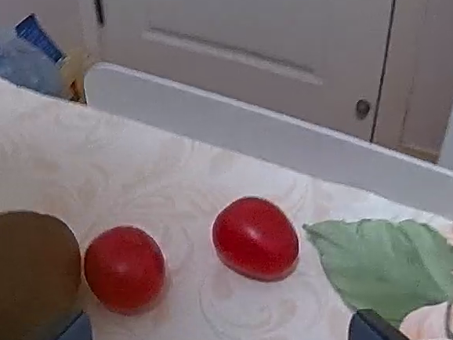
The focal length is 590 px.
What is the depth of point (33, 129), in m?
0.311
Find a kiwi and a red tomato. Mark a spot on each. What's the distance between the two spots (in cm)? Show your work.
Kiwi: pixel (19, 267), depth ≈ 20.3 cm
Red tomato: pixel (254, 235), depth ≈ 22.8 cm
Gap in the image plane ≈ 8.7 cm
Depth gap = 22.8 - 20.3 = 2.5 cm
Total distance = sqrt(gap in the image plane^2 + depth gap^2) = sqrt(8.7^2 + 2.5^2) = 9.1 cm
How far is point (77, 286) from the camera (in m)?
0.218
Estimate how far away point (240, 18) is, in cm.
130.9
